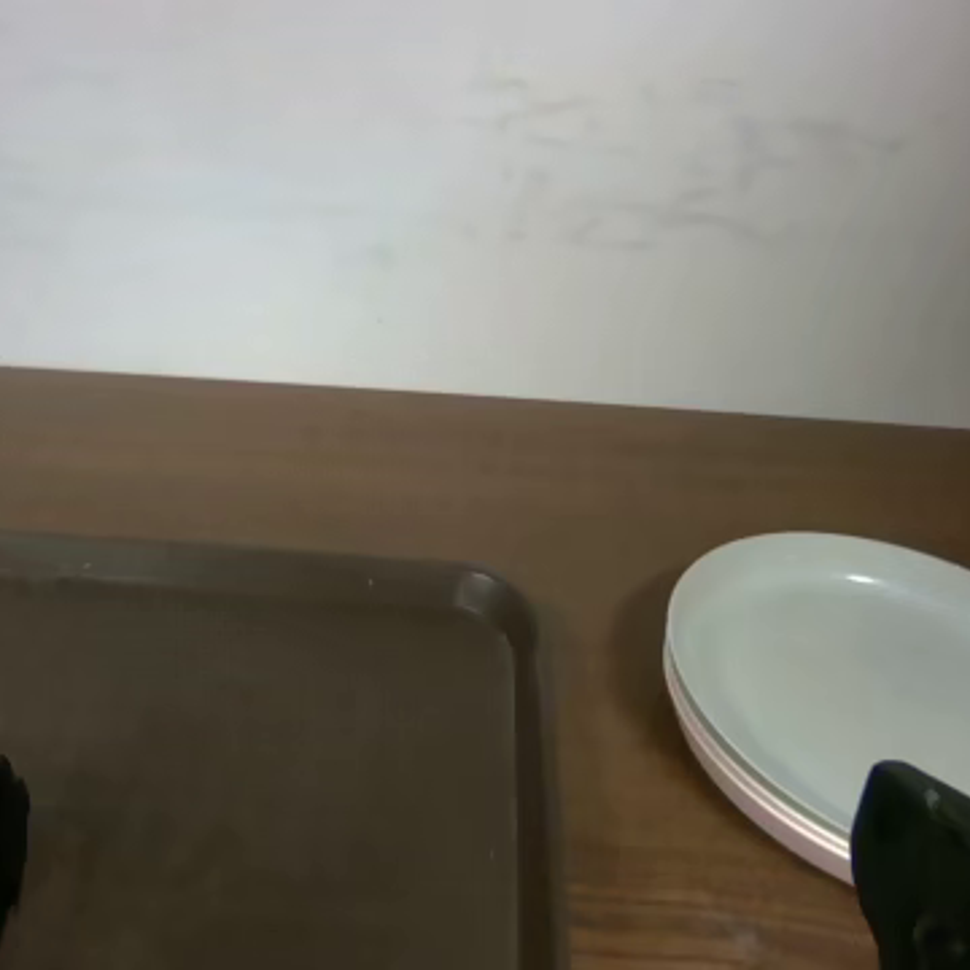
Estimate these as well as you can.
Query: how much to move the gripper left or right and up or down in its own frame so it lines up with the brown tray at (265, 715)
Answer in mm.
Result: 67 millimetres left and 154 millimetres down
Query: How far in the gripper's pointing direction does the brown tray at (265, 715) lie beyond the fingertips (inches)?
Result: about 7.9 inches
